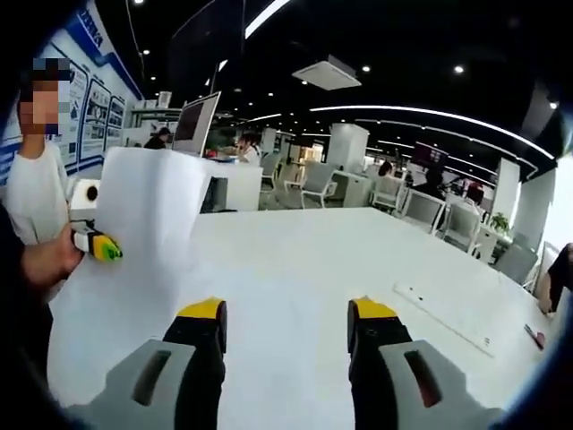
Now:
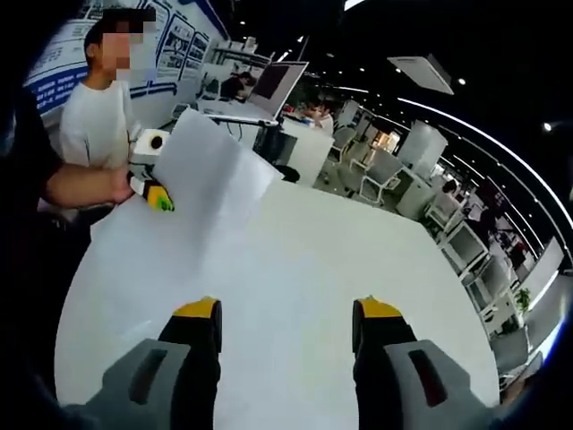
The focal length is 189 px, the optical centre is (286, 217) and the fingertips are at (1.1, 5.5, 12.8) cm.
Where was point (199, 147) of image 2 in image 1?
[131, 182]
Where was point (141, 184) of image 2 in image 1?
[84, 239]
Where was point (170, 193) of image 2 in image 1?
[115, 241]
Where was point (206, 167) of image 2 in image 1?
[142, 202]
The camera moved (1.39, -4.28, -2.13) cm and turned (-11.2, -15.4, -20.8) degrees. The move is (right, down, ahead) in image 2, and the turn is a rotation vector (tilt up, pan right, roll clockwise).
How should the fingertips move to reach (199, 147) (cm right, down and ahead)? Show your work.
Same point in image 1: (131, 182)
Lens distortion: too large to triangulate
Depth ≈ 20.2 cm
Right of the camera ≈ -10.7 cm
Down from the camera ≈ -8.6 cm
Offset = (right, down, depth) - fingertips = (-10.7, -8.6, 20.2) - (1.1, 5.5, 12.8) = (-11.8, -14.1, 7.4) cm
Would the fingertips close on that exact spot? no
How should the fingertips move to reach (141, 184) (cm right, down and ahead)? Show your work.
Same point in image 1: (84, 239)
Lens distortion: too large to triangulate
Depth ≈ 20.7 cm
Right of the camera ≈ -20.8 cm
Down from the camera ≈ -4.6 cm
Offset = (right, down, depth) - fingertips = (-20.8, -4.6, 20.7) - (1.1, 5.5, 12.8) = (-21.9, -10.1, 7.9) cm
Would the fingertips close on that exact spot? no
